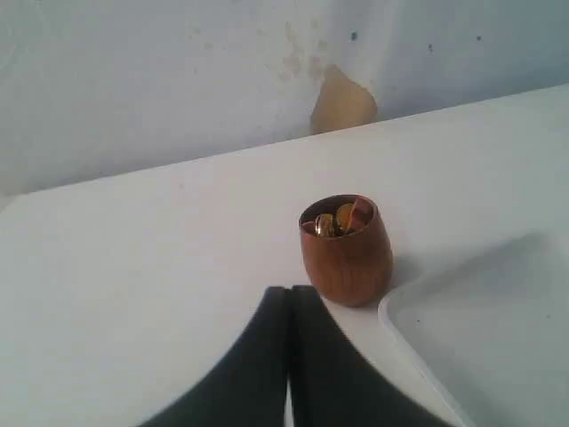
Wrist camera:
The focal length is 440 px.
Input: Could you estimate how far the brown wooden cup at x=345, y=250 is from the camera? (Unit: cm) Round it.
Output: 33 cm
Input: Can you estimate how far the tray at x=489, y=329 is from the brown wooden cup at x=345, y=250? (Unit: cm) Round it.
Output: 12 cm
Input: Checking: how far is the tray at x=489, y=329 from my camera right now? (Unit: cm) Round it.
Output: 32 cm
